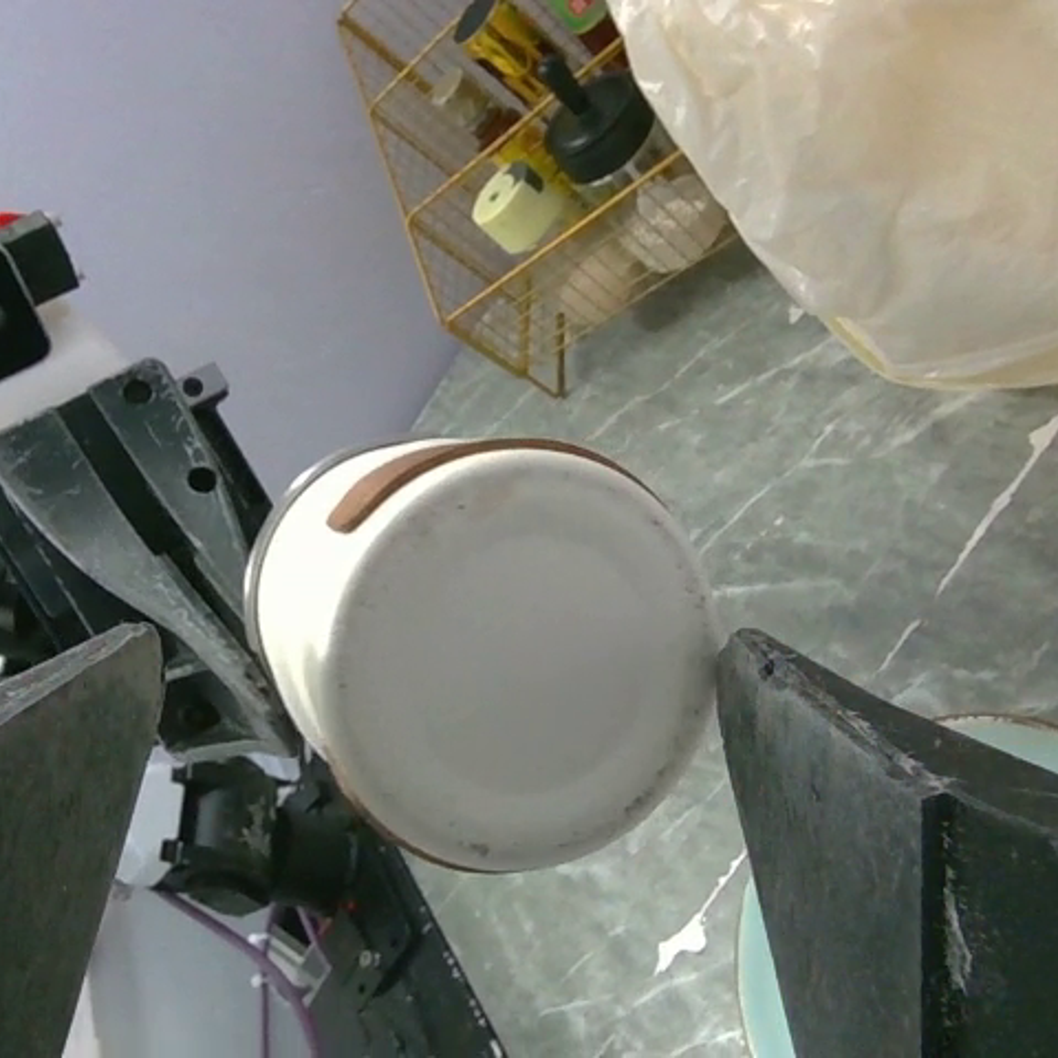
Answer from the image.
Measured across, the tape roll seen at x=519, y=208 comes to 5.0 cm.
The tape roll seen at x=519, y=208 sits 58.3 cm from the camera.
